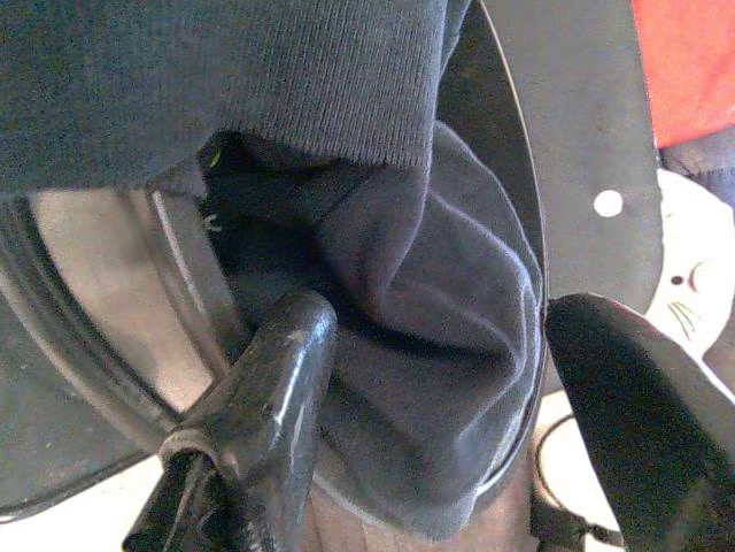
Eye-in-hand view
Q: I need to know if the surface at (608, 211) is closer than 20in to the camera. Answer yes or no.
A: yes
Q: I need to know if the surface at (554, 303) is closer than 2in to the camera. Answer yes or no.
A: no
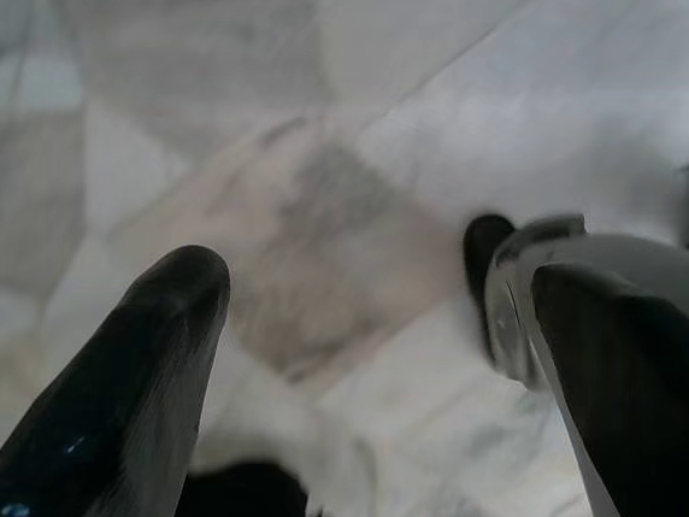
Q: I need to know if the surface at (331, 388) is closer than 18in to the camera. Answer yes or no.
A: no
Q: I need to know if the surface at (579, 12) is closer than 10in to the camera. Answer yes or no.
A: no
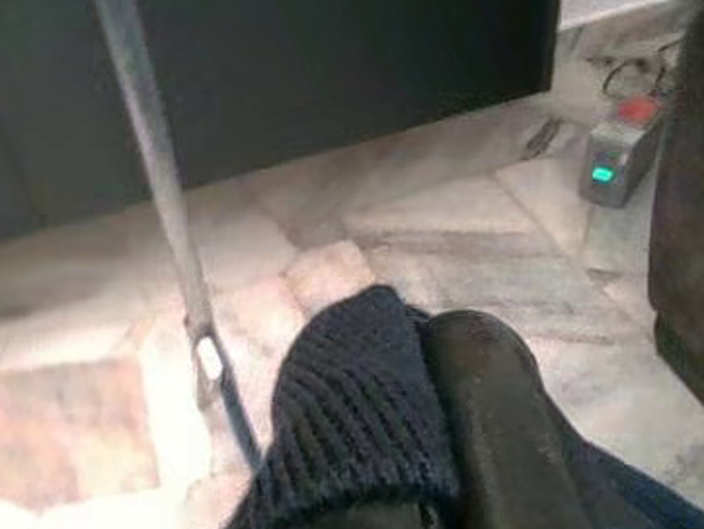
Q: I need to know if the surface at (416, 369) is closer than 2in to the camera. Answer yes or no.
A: no
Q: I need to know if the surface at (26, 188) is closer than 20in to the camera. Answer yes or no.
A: no
